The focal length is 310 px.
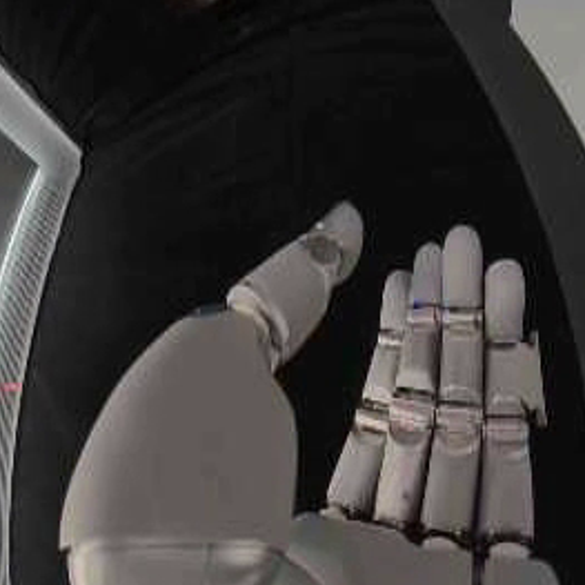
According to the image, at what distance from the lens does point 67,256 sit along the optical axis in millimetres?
1182

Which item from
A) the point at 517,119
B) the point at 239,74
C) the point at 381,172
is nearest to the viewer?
the point at 517,119

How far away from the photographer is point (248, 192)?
817 mm

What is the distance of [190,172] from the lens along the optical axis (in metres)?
0.96

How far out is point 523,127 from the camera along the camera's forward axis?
0.29 meters

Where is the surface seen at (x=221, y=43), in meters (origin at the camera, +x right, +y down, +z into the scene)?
(-0.311, -0.866, 1.146)

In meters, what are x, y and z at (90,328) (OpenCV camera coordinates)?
(-0.721, 0.080, 0.937)

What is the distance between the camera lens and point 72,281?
109.3cm

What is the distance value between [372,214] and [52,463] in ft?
4.06

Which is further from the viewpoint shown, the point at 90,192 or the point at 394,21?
the point at 90,192

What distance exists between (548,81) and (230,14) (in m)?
1.23

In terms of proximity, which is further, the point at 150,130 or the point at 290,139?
the point at 150,130

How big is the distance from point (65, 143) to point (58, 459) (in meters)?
1.32

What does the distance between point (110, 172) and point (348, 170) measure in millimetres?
1144

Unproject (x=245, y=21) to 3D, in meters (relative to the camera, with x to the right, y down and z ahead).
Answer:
(-0.200, -0.902, 1.079)

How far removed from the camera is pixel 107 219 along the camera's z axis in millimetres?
1110

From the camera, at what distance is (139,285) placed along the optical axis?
2.910 feet

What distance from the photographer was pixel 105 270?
997 millimetres

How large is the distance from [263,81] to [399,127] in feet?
1.75

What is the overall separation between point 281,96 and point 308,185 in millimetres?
339

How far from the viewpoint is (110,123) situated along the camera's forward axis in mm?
1374

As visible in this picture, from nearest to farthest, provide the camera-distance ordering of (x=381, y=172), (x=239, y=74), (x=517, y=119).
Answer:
(x=517, y=119) < (x=381, y=172) < (x=239, y=74)

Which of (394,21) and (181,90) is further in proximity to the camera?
(181,90)
